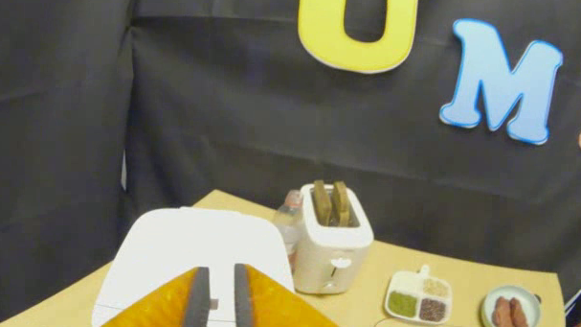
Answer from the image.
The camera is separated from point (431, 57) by 724 millimeters.
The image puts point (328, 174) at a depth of 903 millimeters.
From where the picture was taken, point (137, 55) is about 908 millimeters away.
